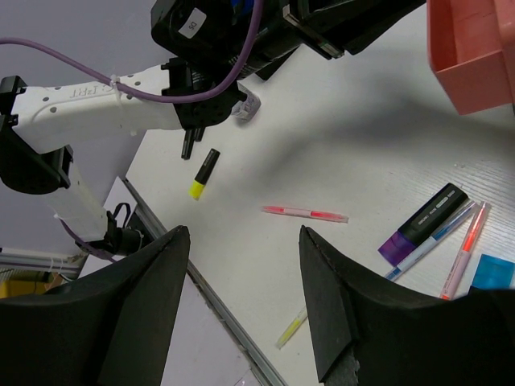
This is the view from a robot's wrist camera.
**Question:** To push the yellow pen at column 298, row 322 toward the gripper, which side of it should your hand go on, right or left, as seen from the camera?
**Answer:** right

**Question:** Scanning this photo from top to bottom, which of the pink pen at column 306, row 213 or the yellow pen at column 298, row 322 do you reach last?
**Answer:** the yellow pen

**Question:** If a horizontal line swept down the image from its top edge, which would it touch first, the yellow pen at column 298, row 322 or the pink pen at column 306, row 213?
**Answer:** the pink pen

